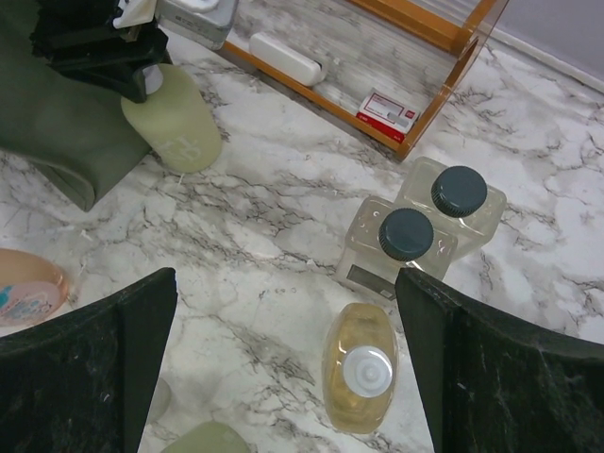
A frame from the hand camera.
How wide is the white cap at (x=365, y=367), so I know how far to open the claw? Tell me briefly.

The width of the white cap at (x=365, y=367) is 3.0 cm.

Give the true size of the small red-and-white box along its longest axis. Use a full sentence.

The maximum extent of the small red-and-white box is roughly 6.7 cm.

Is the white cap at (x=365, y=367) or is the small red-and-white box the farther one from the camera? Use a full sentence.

When the white cap at (x=365, y=367) and the small red-and-white box are compared by camera distance, the farther is the small red-and-white box.

